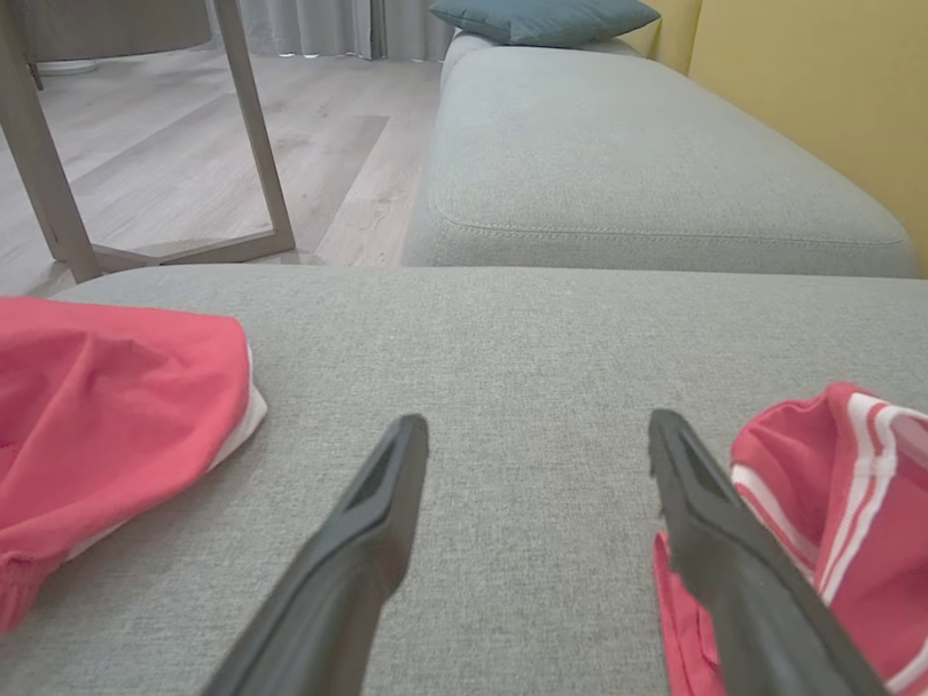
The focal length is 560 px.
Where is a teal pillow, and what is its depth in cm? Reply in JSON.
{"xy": [543, 10], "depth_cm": 142.7}
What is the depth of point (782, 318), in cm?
34.3
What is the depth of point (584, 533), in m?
0.203
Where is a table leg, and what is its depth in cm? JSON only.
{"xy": [2, 51], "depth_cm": 62.3}
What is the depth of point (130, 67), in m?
2.620
